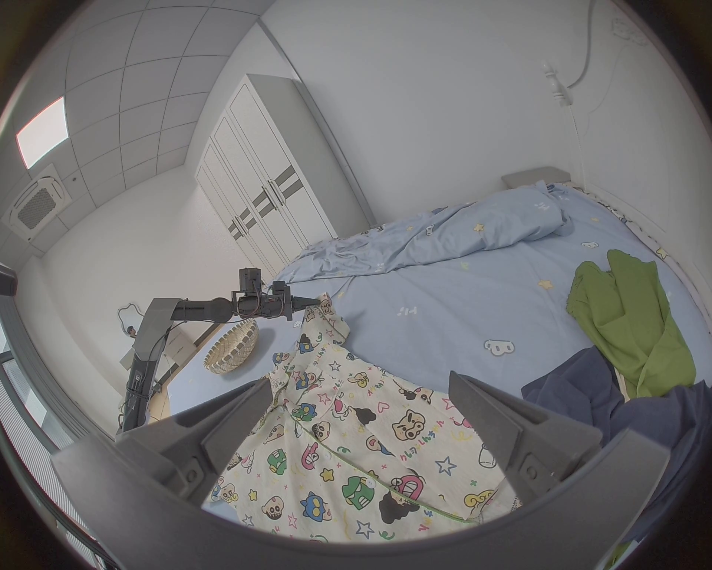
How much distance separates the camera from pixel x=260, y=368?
54.0 cm.
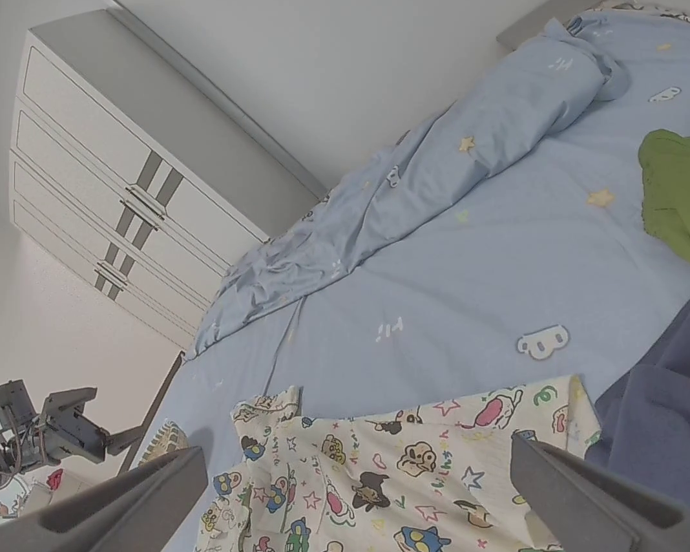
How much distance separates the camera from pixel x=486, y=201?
50.8 cm.
